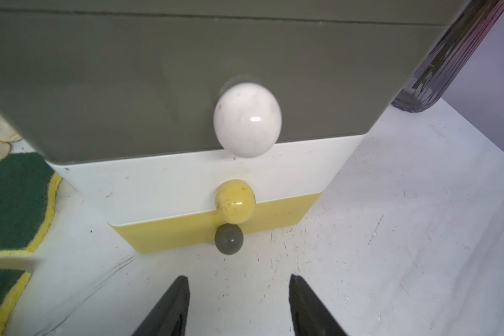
### In a horizontally flipped copy of this photo, which side would the sponge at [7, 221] be on compared with the white ball knob, left or right?
Right

### If this were one lens of a stereo pair, which would show the larger disparity between left and right images: the sponge or the white ball knob?
The white ball knob

### Does the sponge come after or before the image centre in a left-to-right scan?
Before

### If the image is covered over from the top downward, is the sponge hidden before the white ball knob?
No

### Sorting items by how far they are from the camera, farthest first, does the white ball knob come after the sponge?
Yes

